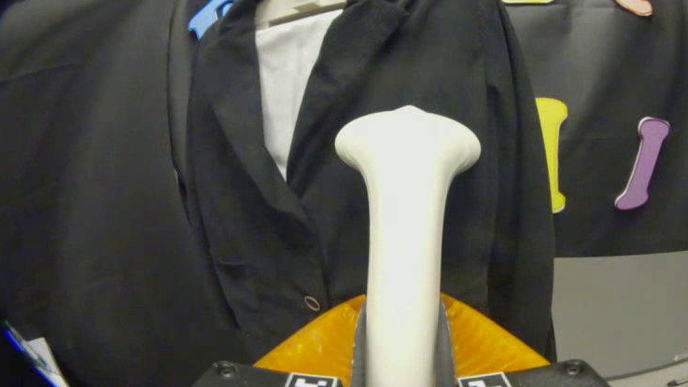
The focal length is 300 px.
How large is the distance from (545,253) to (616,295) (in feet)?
0.688

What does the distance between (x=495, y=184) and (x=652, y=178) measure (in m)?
0.698

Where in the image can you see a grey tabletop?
[659, 305]

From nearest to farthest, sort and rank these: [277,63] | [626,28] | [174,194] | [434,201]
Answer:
1. [434,201]
2. [277,63]
3. [626,28]
4. [174,194]

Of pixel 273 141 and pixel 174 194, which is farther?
pixel 174 194

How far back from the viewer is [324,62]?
24.6 centimetres

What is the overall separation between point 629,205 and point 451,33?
2.409 feet

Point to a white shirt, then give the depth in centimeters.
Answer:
(287,80), 29.1 centimeters

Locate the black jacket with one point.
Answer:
(398, 80)

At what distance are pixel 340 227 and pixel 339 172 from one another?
0.060 m

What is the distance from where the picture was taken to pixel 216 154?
1.087ft

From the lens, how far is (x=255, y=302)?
360 mm

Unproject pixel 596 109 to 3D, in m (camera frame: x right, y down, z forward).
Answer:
(0.567, -0.221, 0.483)

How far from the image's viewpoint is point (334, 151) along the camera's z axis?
275 mm

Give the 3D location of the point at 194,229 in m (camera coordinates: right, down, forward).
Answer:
(-0.234, 0.065, 0.420)

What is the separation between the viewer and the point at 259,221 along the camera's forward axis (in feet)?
1.066

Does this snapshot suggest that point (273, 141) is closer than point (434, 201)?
No

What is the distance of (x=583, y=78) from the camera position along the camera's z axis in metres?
0.473

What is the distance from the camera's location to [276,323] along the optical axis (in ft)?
1.148

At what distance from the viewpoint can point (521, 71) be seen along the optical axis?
22.5cm
